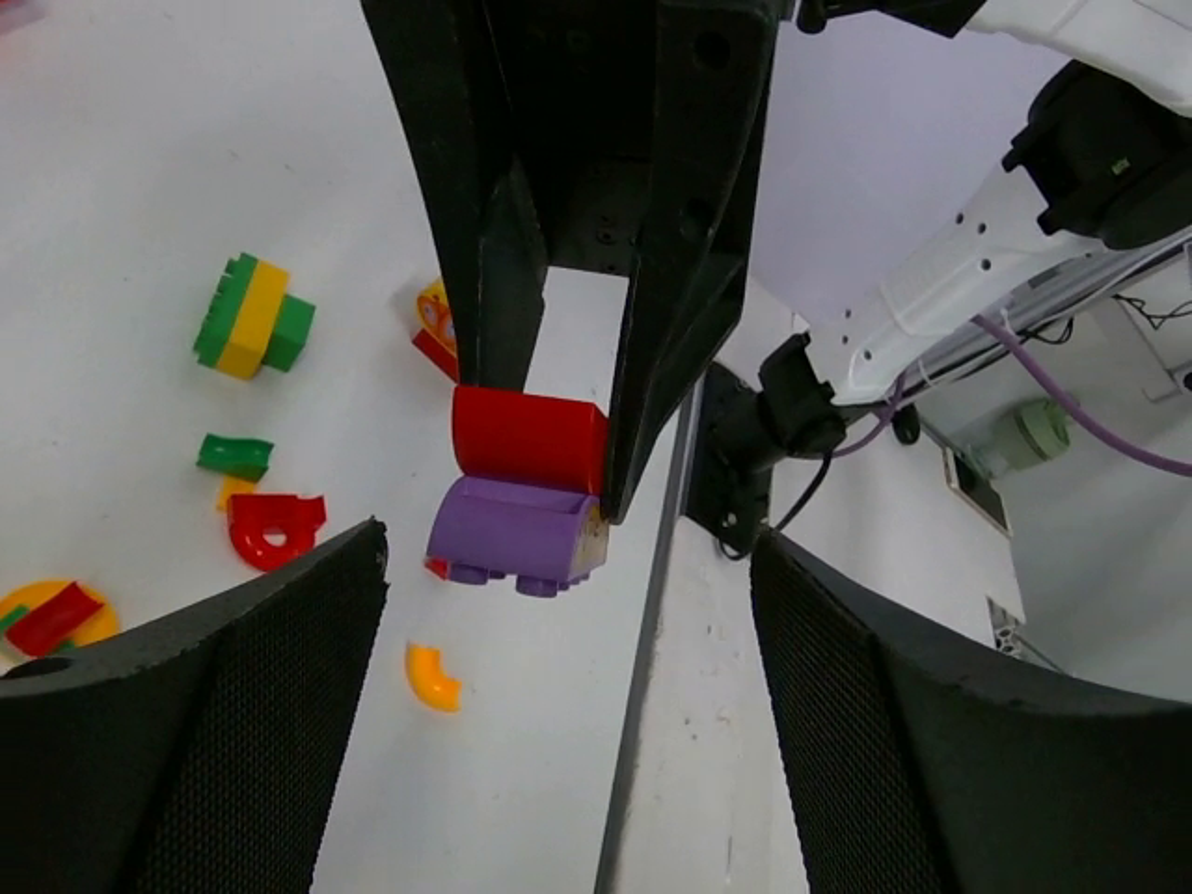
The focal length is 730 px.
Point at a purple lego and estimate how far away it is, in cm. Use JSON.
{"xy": [498, 529], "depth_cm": 15.7}
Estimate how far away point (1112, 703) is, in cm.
6.2
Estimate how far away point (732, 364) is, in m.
0.759
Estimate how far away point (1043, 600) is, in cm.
133.2
